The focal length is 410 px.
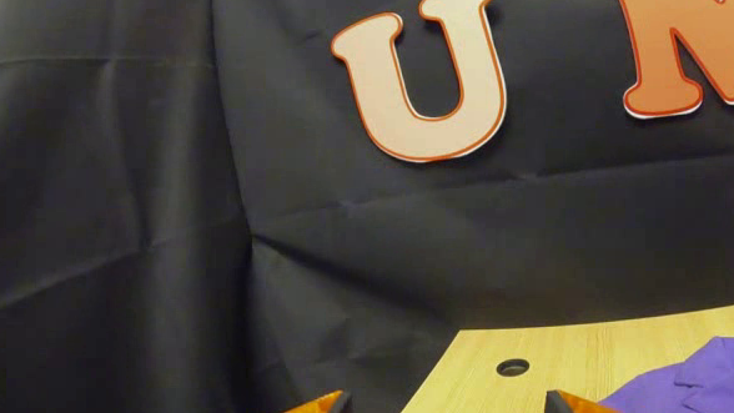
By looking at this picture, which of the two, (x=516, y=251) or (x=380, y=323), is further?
(x=380, y=323)

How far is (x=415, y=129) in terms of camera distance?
0.697m

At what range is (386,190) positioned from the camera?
2.488 ft

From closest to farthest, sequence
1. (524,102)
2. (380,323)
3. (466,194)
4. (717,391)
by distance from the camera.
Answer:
1. (717,391)
2. (524,102)
3. (466,194)
4. (380,323)

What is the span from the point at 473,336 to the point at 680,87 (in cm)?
66.0

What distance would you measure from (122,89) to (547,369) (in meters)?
0.982

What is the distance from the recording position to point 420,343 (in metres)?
0.847

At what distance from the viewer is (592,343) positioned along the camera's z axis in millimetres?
584

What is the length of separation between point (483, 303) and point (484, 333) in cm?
8.0

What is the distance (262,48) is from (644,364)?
101.9 centimetres

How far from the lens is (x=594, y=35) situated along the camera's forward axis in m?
0.475

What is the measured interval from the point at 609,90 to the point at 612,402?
0.527 m

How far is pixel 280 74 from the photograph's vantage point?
0.812 meters

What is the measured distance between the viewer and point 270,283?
91.9cm

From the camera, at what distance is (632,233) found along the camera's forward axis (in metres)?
0.555

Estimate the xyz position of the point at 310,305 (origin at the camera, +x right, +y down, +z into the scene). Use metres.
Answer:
(-0.140, 0.258, 0.907)

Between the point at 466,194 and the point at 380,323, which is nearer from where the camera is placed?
the point at 466,194

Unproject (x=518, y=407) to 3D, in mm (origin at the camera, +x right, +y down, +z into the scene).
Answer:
(208, 335, 482)

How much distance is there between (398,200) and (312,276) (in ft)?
1.043

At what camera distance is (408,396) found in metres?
0.829

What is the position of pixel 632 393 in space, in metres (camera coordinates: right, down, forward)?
(0.358, 0.301, 0.408)

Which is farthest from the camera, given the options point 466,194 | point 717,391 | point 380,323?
point 380,323

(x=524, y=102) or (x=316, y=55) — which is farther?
(x=316, y=55)
